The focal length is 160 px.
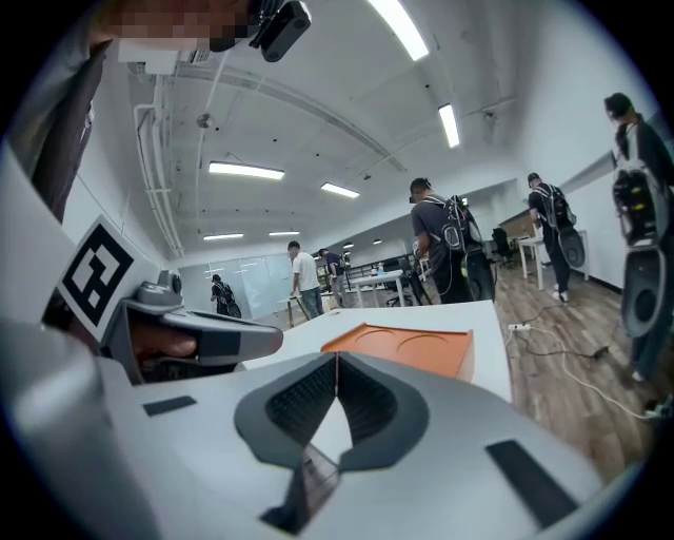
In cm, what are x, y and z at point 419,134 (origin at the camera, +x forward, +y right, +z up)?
(245.9, 167.8, 290.0)

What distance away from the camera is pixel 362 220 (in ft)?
16.094

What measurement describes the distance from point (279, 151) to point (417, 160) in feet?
11.090

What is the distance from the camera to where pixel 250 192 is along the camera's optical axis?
356.8 cm

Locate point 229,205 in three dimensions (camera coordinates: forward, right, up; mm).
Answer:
(3780, -3108, 1956)

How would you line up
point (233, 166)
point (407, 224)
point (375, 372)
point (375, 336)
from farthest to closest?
point (407, 224)
point (233, 166)
point (375, 336)
point (375, 372)

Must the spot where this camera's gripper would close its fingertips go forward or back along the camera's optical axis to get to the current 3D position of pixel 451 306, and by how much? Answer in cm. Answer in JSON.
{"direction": "forward", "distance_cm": 38.7}

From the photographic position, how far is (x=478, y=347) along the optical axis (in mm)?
246

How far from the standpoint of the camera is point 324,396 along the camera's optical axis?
0.086 metres

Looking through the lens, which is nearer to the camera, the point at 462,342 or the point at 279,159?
the point at 462,342

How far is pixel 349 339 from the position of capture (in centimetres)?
32.8

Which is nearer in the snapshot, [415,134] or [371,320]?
[371,320]

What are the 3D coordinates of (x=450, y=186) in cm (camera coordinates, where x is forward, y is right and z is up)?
(311.9, 271.2, 214.3)

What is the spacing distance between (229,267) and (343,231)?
13.460 feet

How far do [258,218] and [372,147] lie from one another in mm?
4130

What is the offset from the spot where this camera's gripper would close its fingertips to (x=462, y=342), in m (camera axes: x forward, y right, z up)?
(0.082, 0.190, -0.047)

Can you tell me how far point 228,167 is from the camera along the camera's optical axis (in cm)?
171.5

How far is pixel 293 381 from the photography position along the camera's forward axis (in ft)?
0.210

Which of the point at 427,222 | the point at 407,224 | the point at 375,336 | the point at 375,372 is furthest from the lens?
the point at 407,224

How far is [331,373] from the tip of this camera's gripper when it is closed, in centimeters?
1.7

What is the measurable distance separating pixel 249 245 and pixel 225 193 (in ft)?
7.510

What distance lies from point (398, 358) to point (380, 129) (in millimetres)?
3619

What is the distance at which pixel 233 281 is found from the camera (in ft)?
15.493

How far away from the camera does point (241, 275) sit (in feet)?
16.203

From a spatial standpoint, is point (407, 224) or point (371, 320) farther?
point (407, 224)

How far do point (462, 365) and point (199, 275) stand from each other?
5.952 metres

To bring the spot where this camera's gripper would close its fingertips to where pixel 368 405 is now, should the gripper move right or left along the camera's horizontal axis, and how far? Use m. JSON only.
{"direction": "right", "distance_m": 0.023}
